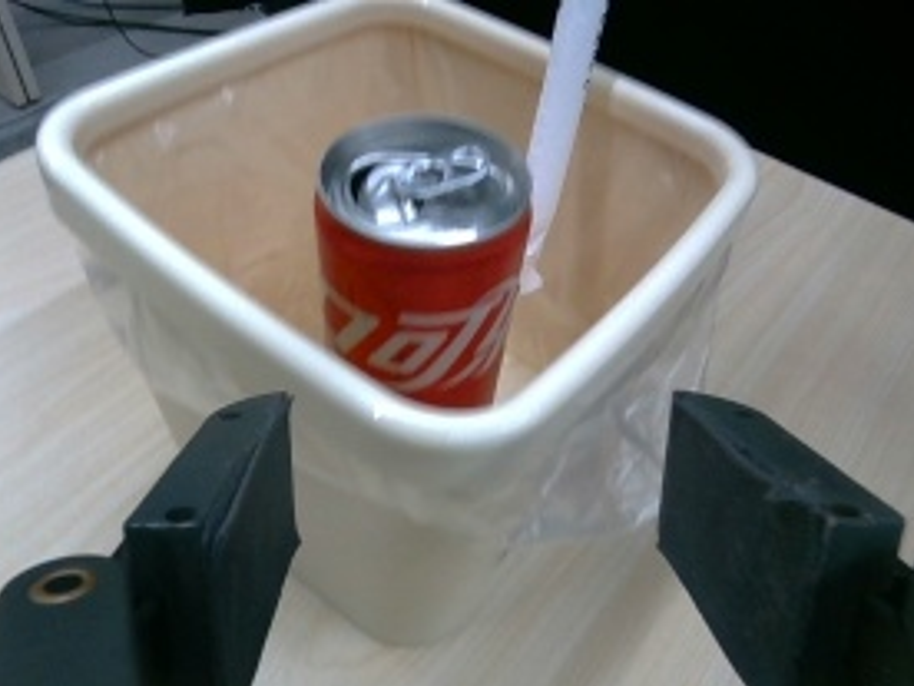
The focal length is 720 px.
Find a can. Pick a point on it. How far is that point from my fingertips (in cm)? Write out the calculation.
Where the fingertips would meet: at (488, 445), depth ≈ 11.4 cm
Can: at (425, 177), depth ≈ 18.2 cm
Ahead = object depth − fingertip depth = 18.2 − 11.4 = 6.8 cm
Right of the fingertips ≈ -1.0 cm
Down from the fingertips ≈ -6.4 cm
Distance = √(ahead² + right² + down²) = √(6.8² + (-1.0)² + (-6.4)²) = 9.4 cm
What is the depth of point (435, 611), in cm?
23.5
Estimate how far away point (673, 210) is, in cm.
23.6
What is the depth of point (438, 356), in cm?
19.4
